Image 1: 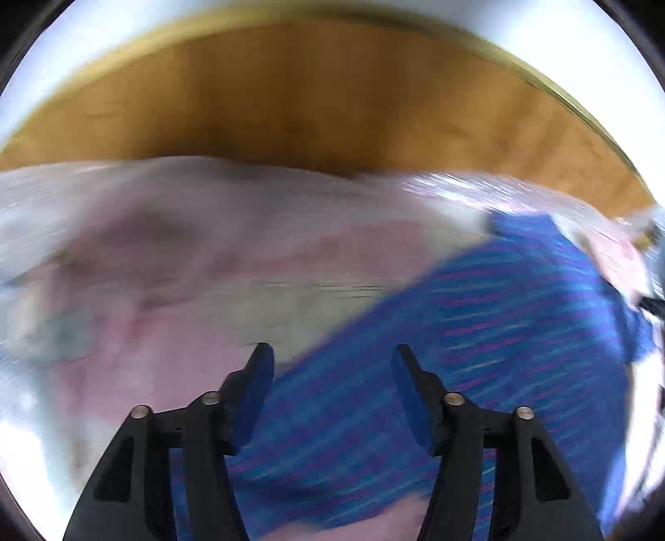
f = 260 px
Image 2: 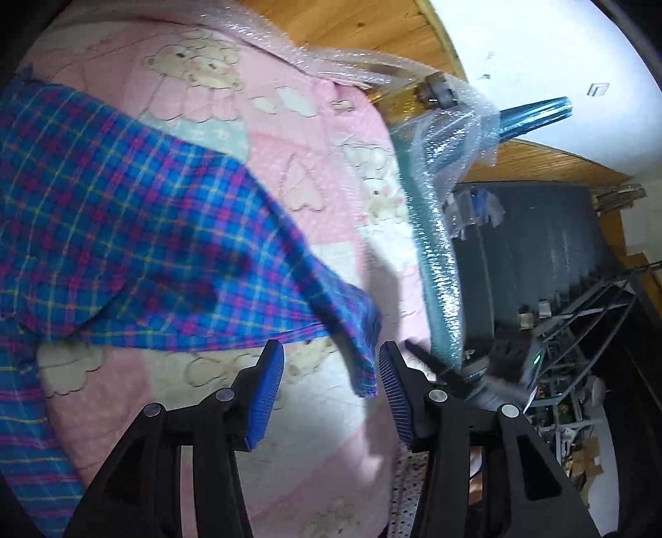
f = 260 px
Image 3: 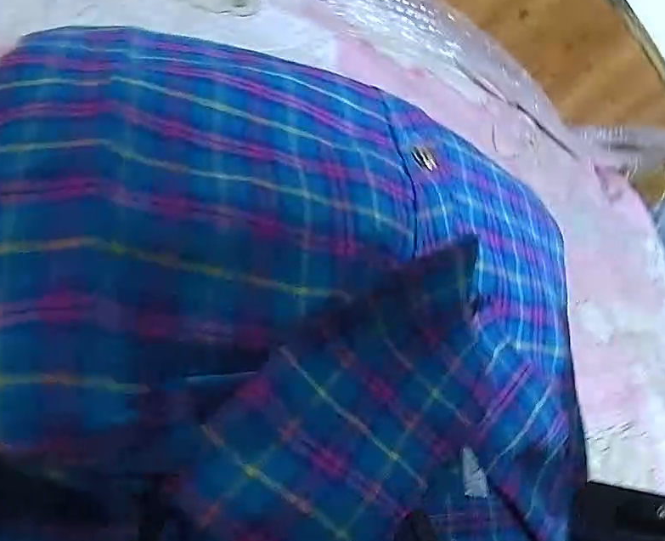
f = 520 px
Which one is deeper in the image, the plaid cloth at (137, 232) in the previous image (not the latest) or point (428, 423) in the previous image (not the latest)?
Given point (428, 423) in the previous image (not the latest) and the plaid cloth at (137, 232) in the previous image (not the latest), the farther one from the lens is the plaid cloth at (137, 232) in the previous image (not the latest).
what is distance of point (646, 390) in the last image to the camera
The depth of point (646, 390) in the last image is 423 mm.
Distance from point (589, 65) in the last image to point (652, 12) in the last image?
Between point (652, 12) in the last image and point (589, 65) in the last image, the distance is 131 mm.
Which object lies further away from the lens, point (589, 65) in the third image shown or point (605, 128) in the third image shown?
Between point (589, 65) in the third image shown and point (605, 128) in the third image shown, the one lying at greater depth is point (605, 128) in the third image shown.
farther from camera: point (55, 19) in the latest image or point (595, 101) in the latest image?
Depth comparison of point (55, 19) in the latest image and point (595, 101) in the latest image: the farther is point (595, 101) in the latest image.
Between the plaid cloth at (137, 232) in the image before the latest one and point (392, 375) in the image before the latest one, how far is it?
The Euclidean distance from point (392, 375) in the image before the latest one to the plaid cloth at (137, 232) in the image before the latest one measures 154 mm.
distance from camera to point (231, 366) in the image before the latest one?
The z-distance from the camera to point (231, 366) in the image before the latest one is 154 mm.
